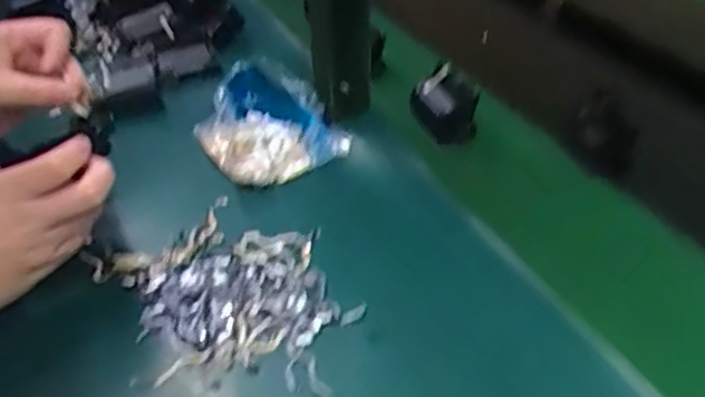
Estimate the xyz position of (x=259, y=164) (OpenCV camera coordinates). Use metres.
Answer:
(-0.080, -0.029, 0.609)

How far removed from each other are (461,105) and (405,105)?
59 mm

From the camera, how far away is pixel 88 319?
1.625 ft

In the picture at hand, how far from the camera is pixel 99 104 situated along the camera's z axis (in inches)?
27.48

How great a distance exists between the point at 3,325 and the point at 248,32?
0.470 m

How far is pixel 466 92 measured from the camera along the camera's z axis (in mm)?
637

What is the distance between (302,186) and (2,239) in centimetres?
24.9

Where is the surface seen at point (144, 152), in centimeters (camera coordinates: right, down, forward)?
(-21.0, -4.7, 71.5)

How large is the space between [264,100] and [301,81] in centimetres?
6.9

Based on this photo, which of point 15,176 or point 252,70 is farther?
point 252,70

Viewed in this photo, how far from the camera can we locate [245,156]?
630 millimetres

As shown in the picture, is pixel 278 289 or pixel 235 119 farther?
pixel 235 119

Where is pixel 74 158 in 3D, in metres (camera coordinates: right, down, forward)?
(-0.180, -0.026, 0.458)

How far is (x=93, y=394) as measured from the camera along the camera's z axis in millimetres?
446

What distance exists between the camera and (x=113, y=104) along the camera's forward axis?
0.702 m

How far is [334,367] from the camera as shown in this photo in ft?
1.460

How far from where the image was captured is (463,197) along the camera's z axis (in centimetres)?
71.9

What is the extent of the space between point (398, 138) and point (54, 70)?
0.989ft

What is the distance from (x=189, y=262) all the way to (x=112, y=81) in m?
0.280

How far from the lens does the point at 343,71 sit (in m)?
0.635

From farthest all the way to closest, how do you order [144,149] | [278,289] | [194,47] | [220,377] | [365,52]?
[194,47], [144,149], [365,52], [278,289], [220,377]

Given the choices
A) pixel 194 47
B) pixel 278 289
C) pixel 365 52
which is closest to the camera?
pixel 278 289

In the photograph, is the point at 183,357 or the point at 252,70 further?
the point at 252,70
